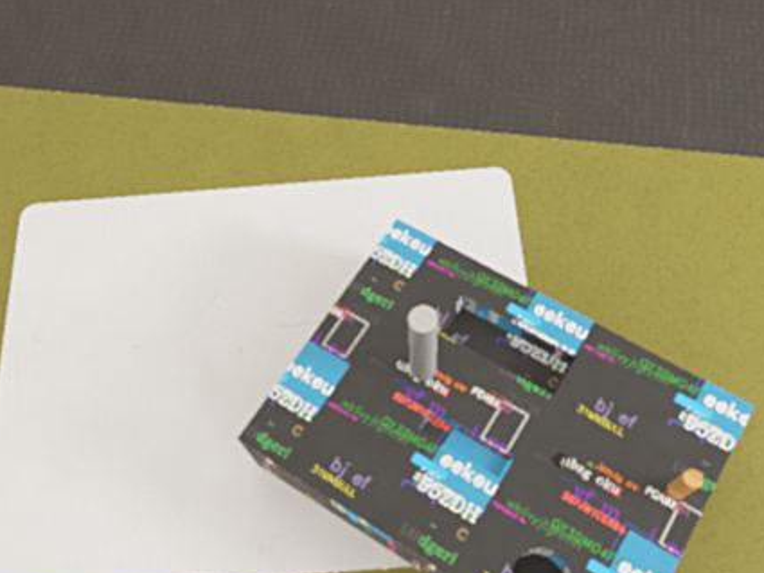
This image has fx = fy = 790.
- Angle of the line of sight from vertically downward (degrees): 27
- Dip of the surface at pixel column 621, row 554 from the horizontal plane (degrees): 0
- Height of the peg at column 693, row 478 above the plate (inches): 1
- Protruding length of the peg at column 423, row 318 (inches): 2
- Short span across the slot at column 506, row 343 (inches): 1
